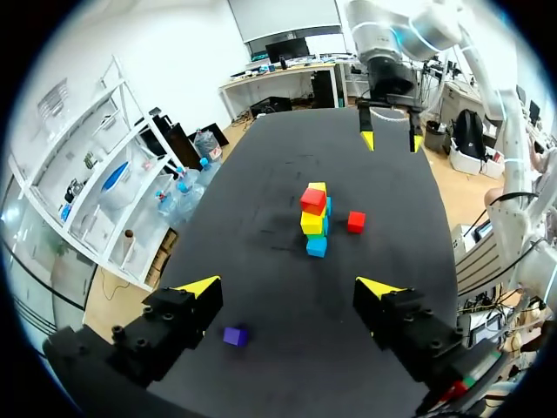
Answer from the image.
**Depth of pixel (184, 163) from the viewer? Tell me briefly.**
5.7 feet from the camera.

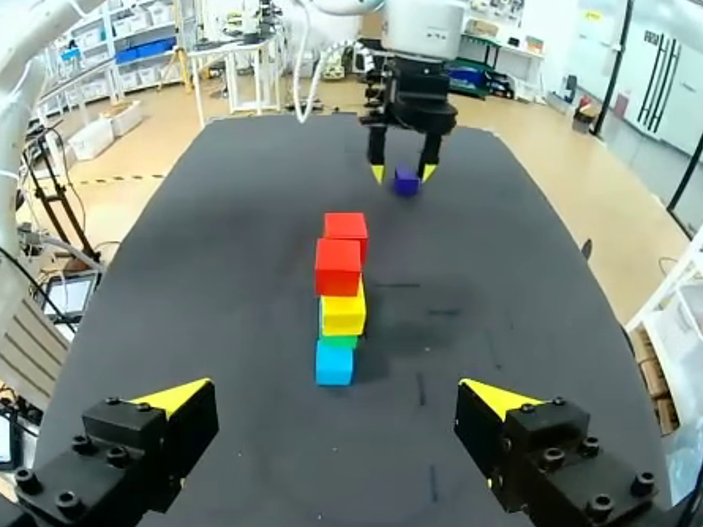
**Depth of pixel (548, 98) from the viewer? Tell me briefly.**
13.1 feet from the camera.

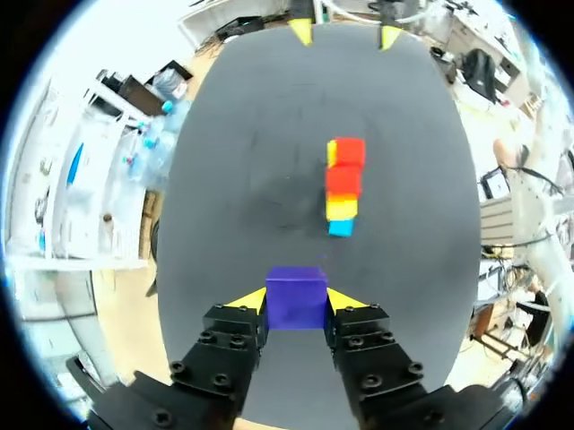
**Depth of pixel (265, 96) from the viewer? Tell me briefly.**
1.1 feet from the camera.

